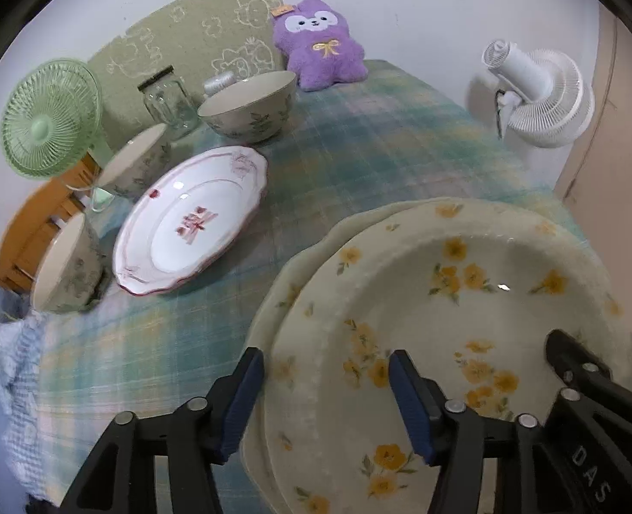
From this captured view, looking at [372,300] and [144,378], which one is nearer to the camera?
[372,300]

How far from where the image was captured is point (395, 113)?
0.289 metres

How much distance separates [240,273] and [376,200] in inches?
4.77

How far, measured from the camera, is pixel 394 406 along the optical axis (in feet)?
0.348

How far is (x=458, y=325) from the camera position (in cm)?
12.3

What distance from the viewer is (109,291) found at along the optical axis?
231 millimetres

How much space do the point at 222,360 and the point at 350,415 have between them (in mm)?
98

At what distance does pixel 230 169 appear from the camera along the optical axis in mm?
249

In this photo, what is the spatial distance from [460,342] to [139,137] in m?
0.452

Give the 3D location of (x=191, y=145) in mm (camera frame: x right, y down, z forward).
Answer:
(-199, -183, 368)

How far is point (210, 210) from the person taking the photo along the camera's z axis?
240 mm

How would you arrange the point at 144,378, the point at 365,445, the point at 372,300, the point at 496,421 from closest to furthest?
the point at 496,421
the point at 365,445
the point at 372,300
the point at 144,378

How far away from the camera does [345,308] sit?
117 mm

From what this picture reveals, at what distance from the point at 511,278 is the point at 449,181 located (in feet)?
0.380

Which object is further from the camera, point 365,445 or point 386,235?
point 386,235

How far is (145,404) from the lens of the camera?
151 mm

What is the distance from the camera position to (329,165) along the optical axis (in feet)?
0.808

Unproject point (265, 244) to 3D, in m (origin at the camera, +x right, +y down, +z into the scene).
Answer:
(-0.040, -0.010, 0.207)

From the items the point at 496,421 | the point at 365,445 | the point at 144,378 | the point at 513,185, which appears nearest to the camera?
the point at 496,421

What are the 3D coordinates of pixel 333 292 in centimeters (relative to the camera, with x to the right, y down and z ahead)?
(0.8, 1.6, 12.1)

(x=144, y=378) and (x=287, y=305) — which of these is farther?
(x=144, y=378)

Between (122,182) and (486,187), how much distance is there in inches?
15.23

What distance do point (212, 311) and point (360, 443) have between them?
0.454 ft
